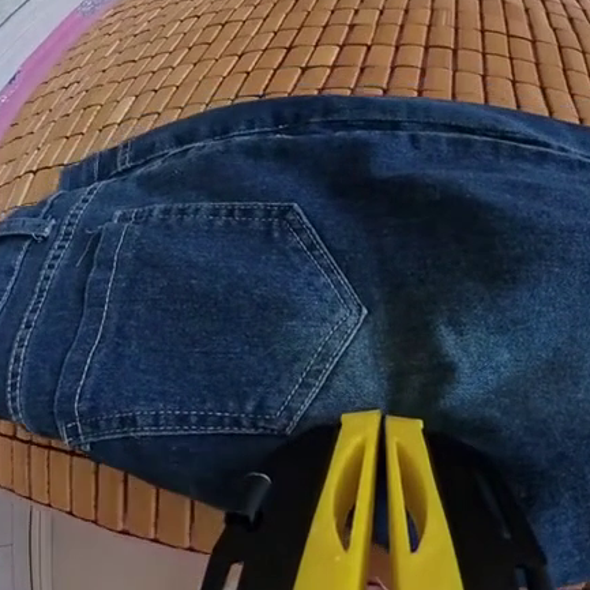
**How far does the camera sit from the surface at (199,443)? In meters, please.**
0.15 m, roughly.

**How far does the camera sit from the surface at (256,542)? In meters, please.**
0.07 m, roughly.

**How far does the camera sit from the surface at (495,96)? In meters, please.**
0.24 m, roughly.

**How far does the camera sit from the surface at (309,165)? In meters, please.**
0.20 m, roughly.

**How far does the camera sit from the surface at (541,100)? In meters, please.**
0.23 m, roughly.

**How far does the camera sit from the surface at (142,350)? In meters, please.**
0.17 m, roughly.

